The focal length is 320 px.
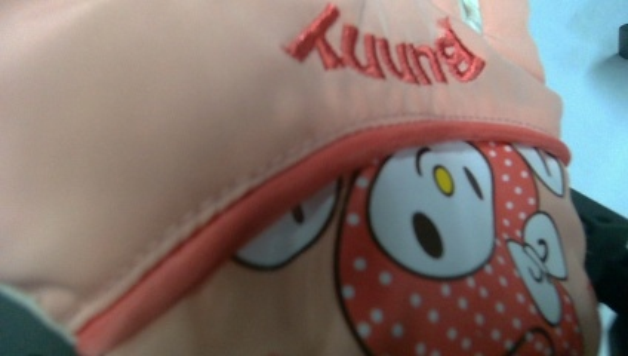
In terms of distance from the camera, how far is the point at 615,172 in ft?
0.372

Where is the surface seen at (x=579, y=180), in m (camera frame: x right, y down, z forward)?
(0.094, 0.001, 0.113)

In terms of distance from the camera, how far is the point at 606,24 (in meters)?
0.121

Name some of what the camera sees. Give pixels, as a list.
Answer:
- pink shoe (311,184)

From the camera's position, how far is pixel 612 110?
117mm

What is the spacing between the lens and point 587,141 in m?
0.115

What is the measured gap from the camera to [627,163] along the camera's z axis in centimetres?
11.4

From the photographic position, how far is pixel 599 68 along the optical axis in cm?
11.9

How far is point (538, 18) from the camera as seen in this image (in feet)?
0.397

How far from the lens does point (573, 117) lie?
116 millimetres

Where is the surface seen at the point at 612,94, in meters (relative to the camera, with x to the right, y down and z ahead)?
(0.110, -0.031, 0.118)

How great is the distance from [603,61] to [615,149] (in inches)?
1.32
